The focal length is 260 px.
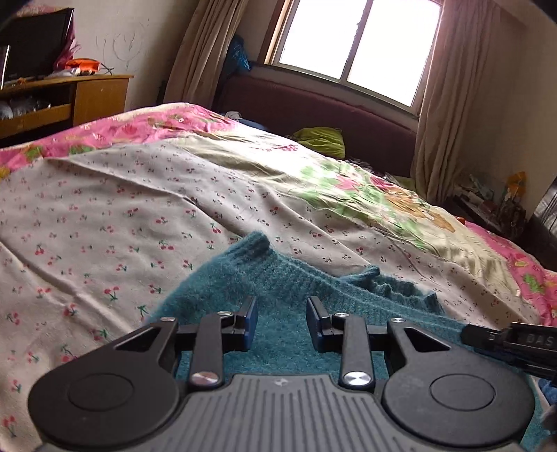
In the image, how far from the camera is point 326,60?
1.83m

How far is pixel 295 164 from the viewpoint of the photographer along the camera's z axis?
74.4 cm

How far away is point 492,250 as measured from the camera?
0.65 metres

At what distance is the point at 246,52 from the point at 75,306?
2363mm

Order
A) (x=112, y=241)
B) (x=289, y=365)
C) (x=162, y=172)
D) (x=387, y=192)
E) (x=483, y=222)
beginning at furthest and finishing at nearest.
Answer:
(x=483, y=222) > (x=387, y=192) > (x=162, y=172) > (x=112, y=241) > (x=289, y=365)

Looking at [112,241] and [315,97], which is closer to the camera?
[112,241]

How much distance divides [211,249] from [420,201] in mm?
852

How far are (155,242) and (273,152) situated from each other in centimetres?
62.3

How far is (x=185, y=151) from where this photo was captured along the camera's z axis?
470 millimetres

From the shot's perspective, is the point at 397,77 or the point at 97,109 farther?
the point at 397,77

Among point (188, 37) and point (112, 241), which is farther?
point (188, 37)

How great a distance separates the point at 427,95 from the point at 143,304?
211.7 centimetres

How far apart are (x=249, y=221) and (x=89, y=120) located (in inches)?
44.69

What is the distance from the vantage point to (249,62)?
1.82 meters

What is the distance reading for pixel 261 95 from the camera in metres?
1.82

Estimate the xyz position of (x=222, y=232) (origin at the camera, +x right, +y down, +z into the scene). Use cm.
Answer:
(-7.1, -1.2, 31.6)

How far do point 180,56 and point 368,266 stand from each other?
2.24 meters

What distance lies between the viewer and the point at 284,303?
214 mm

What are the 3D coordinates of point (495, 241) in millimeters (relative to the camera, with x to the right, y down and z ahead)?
(907, -5, 818)

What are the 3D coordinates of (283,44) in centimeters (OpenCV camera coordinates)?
(2.1, -175.3, 181.1)

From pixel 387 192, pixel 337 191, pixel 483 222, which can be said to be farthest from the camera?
pixel 483 222

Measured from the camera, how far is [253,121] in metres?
1.89

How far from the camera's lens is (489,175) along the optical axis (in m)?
1.53
